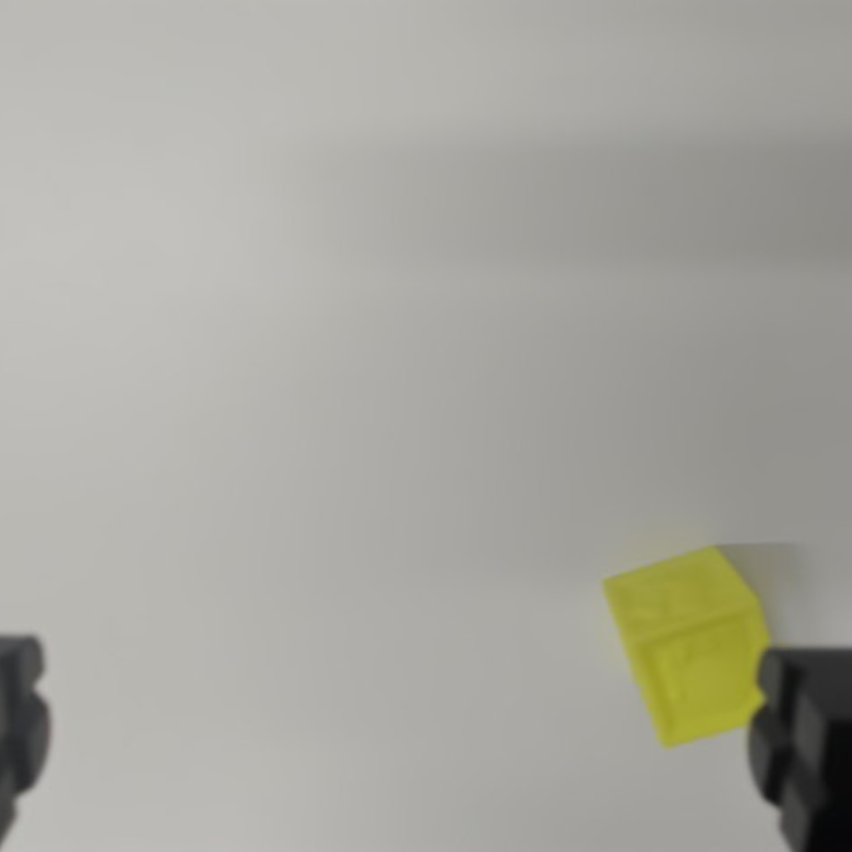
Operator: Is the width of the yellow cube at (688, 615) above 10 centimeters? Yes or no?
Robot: no
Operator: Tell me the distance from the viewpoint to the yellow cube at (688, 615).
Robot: 0.37 meters, roughly.
